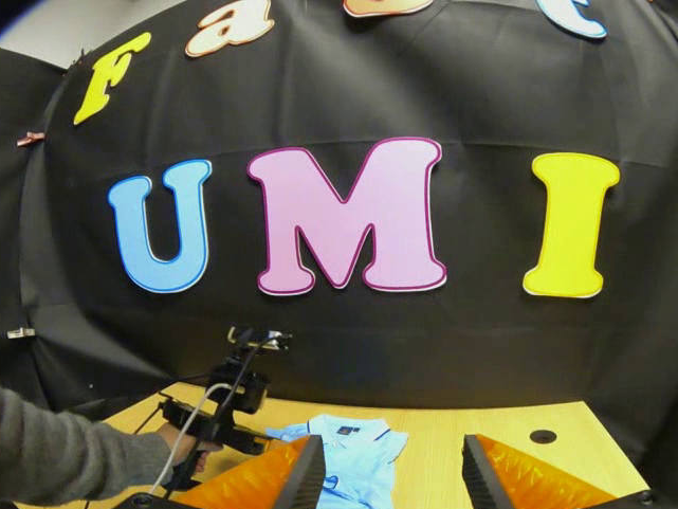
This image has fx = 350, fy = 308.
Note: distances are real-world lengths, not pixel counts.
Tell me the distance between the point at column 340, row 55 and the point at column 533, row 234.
21.5 in

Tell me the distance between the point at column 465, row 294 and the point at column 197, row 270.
21.4 in

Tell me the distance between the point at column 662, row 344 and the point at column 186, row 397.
47.3 in

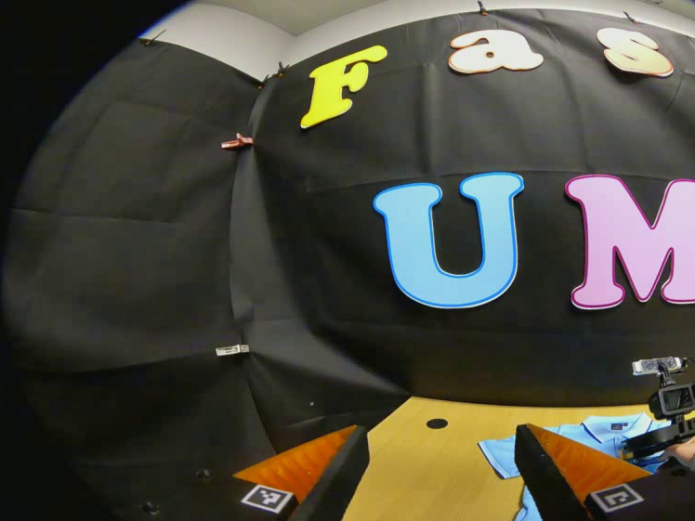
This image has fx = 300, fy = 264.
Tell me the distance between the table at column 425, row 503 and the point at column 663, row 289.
27.2 in

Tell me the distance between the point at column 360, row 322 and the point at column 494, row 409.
17.9 in

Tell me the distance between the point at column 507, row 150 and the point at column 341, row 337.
27.6 in

